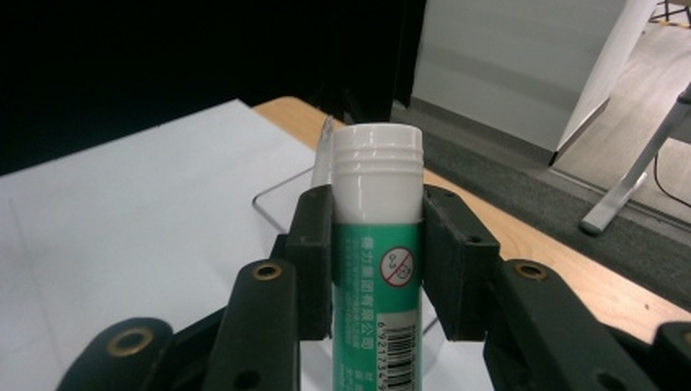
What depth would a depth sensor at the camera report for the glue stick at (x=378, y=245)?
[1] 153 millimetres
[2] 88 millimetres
[2] 88 millimetres
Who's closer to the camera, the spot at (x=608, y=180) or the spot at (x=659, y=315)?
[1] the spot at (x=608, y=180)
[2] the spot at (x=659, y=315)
[2] the spot at (x=659, y=315)
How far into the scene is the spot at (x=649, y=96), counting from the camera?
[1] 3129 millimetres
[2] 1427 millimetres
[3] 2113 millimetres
[3] 2113 millimetres
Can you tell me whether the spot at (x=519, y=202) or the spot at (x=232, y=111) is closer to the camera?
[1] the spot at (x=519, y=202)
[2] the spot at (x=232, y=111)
[2] the spot at (x=232, y=111)
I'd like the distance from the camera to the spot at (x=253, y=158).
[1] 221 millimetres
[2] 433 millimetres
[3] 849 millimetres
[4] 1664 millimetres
[2] 433 millimetres
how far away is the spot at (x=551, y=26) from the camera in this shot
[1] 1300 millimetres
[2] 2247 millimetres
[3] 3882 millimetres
[1] 1300 millimetres
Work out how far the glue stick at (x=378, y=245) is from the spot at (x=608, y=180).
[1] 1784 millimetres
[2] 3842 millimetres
[1] 1784 millimetres
